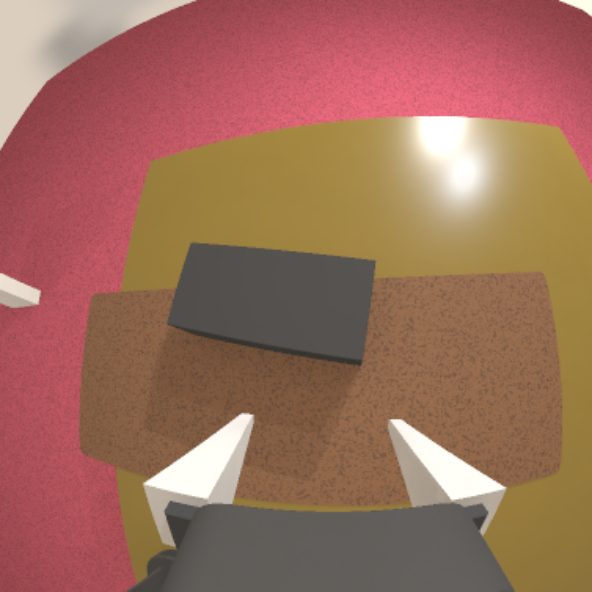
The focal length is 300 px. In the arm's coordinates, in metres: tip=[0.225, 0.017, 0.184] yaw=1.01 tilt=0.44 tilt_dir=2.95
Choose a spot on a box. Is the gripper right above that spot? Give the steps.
Box: at (277, 300)
Spot straight below the gripper: (337, 406)
Offset right in the picture ~ -0.051 m
Offset up in the picture ~ 0.089 m
Picture right, in the arm's axes = (cos(yaw), sin(yaw)) = (cos(1.01), sin(1.01)) = (0.532, 0.847)
Picture up, in the arm's axes = (-sin(yaw), cos(yaw)) = (-0.847, 0.532)
Move = offset right * picture right + offset up * picture up = -0.051 * (0.532, 0.847) + 0.089 * (-0.847, 0.532) = (-0.103, 0.004) m
Target = tip + move = (0.225, 0.017) + (-0.103, 0.004) = (0.122, 0.021) m
Distance to move = sqrt((-0.103)**2 + 0.004**2) = 0.103 m
Lined up (within 0.02 m)? 0.103 >= 0.02, so no
